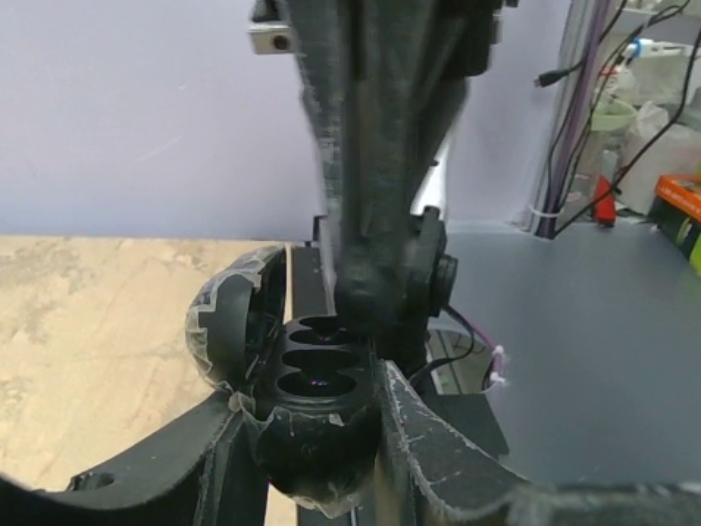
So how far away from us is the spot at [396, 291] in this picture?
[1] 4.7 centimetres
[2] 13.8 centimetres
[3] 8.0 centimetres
2
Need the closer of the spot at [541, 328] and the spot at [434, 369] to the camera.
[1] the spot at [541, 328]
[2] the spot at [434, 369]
2
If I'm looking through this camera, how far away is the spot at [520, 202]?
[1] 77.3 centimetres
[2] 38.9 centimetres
1
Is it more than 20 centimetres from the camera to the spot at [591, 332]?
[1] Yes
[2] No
1
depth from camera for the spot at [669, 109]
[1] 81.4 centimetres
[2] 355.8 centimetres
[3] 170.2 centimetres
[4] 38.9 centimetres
1
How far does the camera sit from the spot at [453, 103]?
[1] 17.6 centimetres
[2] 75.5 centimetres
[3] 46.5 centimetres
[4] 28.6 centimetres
1
